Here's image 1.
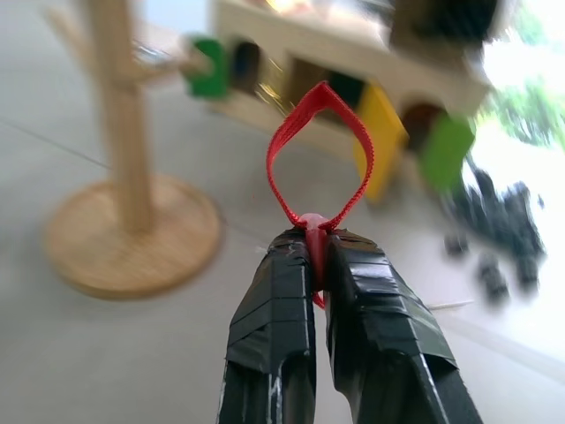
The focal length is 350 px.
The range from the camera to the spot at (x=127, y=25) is 18 cm.
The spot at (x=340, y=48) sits 35 cm from the camera.
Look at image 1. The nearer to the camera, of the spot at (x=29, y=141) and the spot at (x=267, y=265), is the spot at (x=267, y=265).
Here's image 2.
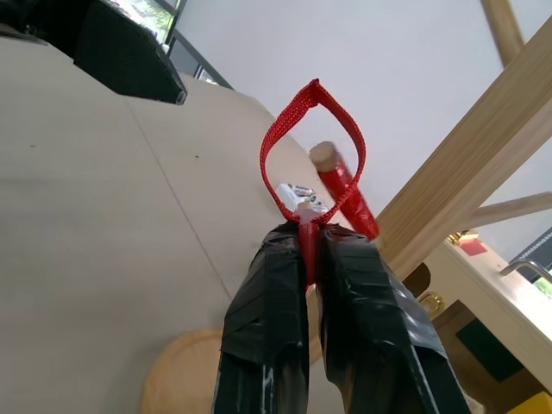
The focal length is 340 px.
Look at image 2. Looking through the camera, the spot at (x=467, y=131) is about 14 cm away.
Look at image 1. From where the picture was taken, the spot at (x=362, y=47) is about 34 cm away.
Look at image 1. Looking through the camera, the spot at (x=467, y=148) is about 35 cm away.
